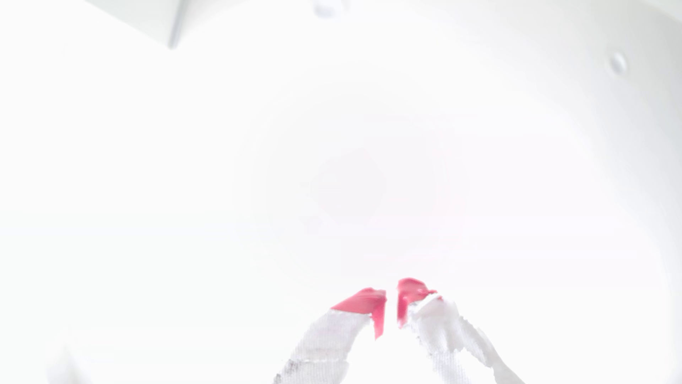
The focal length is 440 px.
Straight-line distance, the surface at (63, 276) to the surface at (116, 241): 9.8 centimeters.
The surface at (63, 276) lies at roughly 37.9 centimeters from the camera.
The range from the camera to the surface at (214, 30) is 37.6 centimeters.
